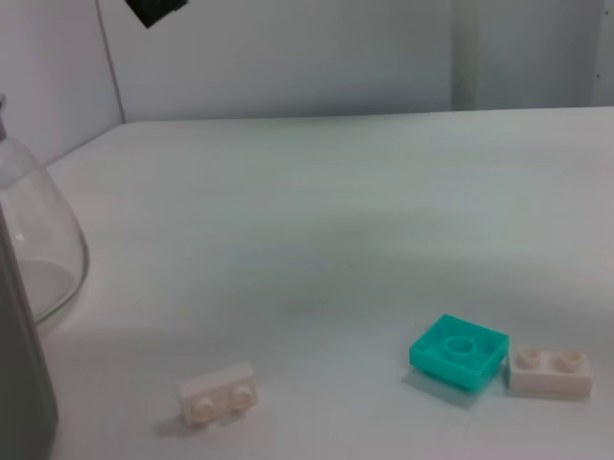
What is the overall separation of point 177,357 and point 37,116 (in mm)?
390

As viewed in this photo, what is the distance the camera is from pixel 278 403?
250 mm

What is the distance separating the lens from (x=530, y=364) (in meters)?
0.244

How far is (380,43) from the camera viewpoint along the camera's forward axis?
2.130ft

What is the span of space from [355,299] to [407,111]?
41.4 cm

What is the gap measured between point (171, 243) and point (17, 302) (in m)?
0.196

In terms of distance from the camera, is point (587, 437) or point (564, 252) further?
point (564, 252)

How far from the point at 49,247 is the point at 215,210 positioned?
0.413 ft

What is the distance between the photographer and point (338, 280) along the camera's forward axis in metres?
0.337

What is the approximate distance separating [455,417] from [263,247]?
0.184 m

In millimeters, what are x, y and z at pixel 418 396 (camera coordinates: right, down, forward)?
(49, 68, 246)

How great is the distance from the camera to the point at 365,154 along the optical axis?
1.741 feet

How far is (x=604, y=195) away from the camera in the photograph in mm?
404

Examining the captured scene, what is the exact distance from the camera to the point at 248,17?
0.653m

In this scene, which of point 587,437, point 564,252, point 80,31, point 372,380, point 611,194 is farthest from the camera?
point 80,31

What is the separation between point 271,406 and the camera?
24.9 cm

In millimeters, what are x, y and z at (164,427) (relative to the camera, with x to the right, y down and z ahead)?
(-56, 81, 244)

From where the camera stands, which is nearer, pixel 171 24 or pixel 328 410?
pixel 328 410

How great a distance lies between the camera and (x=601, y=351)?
261 mm

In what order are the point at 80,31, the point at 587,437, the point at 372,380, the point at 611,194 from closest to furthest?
1. the point at 587,437
2. the point at 372,380
3. the point at 611,194
4. the point at 80,31

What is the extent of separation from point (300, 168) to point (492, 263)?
222 mm

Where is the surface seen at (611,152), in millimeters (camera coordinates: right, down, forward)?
(249, -65, 474)

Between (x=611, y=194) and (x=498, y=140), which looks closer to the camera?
(x=611, y=194)
